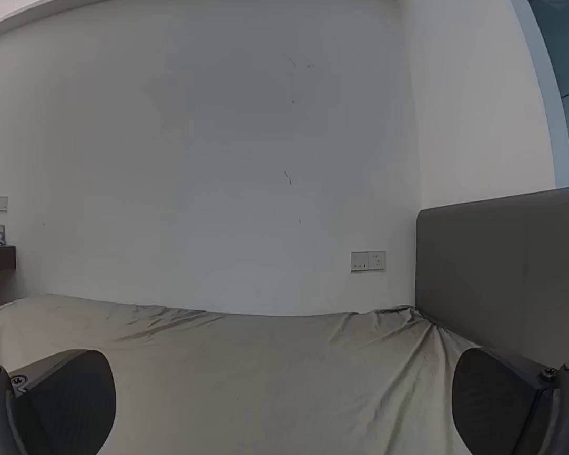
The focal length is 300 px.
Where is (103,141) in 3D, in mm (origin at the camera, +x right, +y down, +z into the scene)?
(-962, -442, 1353)

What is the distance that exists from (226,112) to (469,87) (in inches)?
44.01

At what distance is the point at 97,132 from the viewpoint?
4.428 ft

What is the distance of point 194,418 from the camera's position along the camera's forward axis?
1.795 ft

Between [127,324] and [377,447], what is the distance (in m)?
1.020

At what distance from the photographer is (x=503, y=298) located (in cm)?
74.0

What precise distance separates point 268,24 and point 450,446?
1.878 m

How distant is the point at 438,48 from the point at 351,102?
0.526 m

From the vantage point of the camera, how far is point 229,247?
1.384 m

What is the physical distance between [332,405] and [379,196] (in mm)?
1041

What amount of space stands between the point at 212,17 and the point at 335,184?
1.180 m

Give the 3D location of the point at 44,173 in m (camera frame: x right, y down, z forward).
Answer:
(-1.371, -0.282, 1.330)

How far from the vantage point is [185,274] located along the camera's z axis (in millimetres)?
1372

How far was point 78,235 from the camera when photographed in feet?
4.408

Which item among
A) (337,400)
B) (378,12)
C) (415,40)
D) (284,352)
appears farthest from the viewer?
(378,12)

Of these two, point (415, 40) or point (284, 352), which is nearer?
point (284, 352)

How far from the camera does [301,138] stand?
140.6 centimetres

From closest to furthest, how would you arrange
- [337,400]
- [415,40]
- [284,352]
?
[337,400] < [284,352] < [415,40]

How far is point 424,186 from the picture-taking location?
4.562ft

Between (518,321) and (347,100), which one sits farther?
(347,100)

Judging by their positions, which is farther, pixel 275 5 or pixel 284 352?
pixel 275 5

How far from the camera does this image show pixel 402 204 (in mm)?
1421

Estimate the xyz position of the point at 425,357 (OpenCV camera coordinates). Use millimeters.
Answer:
(441, 416, 823)
